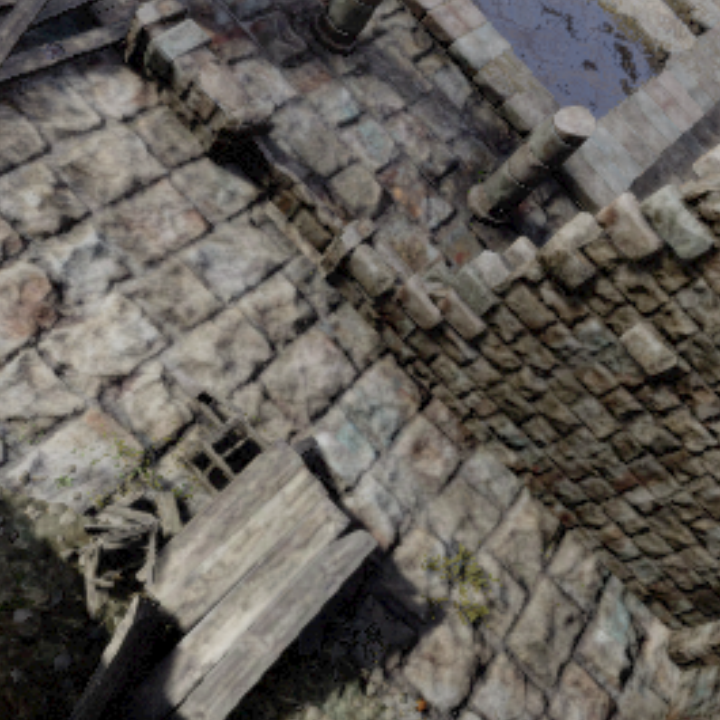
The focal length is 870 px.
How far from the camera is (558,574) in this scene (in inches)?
425

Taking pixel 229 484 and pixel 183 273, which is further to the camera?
pixel 183 273

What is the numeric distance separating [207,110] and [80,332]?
3.24 m

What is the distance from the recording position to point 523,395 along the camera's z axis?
10.3 m

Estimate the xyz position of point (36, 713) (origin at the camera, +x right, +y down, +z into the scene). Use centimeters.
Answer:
(-260, 290, 764)

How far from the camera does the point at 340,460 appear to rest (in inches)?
400

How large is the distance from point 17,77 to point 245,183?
9.00 ft

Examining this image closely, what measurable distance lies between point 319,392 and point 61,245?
126 inches

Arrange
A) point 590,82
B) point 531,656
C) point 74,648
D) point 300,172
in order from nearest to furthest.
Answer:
point 74,648
point 531,656
point 300,172
point 590,82

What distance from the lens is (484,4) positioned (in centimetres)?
1625

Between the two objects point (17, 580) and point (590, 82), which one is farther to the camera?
point (590, 82)

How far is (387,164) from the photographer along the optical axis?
1263 cm

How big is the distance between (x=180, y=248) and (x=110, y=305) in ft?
3.82

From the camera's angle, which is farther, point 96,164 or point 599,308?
point 96,164

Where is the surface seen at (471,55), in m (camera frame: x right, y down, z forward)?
(1.91, -5.07, 14.20)

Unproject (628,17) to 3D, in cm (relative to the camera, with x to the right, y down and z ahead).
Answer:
(618, -782, 1900)

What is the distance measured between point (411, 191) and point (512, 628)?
245 inches

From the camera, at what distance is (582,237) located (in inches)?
351

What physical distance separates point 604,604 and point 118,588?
235 inches

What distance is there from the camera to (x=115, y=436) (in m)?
9.06

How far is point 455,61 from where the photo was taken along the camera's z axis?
1435 centimetres

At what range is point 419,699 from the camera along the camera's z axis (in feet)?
30.5

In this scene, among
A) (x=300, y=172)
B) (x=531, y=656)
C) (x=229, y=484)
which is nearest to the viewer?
(x=229, y=484)
